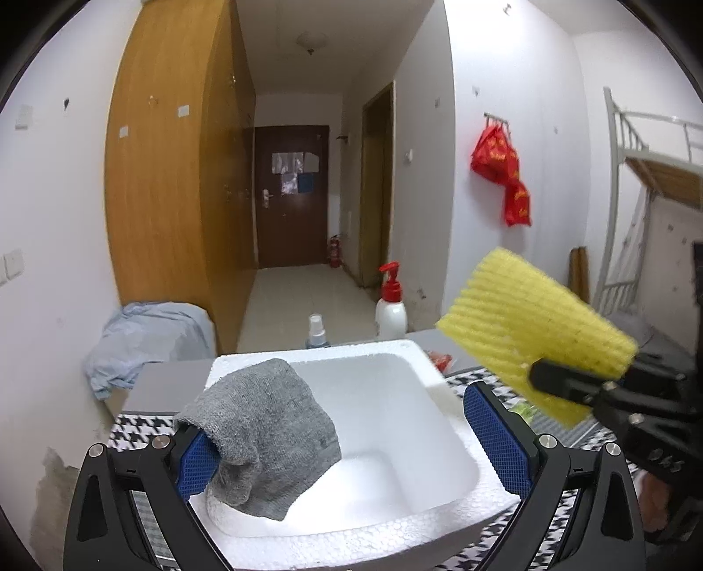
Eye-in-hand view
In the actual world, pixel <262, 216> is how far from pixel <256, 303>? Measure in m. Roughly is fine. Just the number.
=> 1.5
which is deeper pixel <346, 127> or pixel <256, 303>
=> pixel <346, 127>
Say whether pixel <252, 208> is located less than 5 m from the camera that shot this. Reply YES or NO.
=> YES
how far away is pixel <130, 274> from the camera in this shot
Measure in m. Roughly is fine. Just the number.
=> 1.1
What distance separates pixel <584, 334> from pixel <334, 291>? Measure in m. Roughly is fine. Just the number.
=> 2.9
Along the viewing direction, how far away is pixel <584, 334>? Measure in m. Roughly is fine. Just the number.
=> 0.1
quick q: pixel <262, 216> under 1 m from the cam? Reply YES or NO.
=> NO
